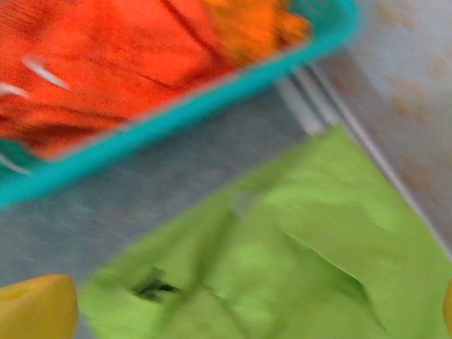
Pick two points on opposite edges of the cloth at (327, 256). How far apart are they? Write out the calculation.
Physical size ~ 27.8 cm
Edge pixels: (119, 256), (444, 256)
Apparent size = 444 - 119 = 325 px
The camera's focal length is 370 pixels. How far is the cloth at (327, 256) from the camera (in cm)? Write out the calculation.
Distance from the camera = focal length * physical size / apparent size = 370 * 27.8 / 325 = 31.6 cm
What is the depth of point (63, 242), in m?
0.314
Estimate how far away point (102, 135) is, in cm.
30.2
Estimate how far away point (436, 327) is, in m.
0.292
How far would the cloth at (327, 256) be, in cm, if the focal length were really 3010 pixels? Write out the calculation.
Distance from the camera = focal length * physical size / apparent size = 3010 * 27.8 / 325 = 257.5 cm
